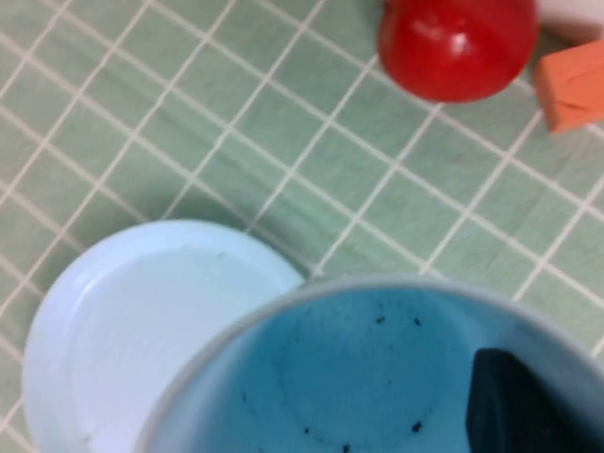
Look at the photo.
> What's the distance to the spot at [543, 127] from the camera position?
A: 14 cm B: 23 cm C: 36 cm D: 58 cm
C
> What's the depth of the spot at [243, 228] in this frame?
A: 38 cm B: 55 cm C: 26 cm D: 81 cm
A
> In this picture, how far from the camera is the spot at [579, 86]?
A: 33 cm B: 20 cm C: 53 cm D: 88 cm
A
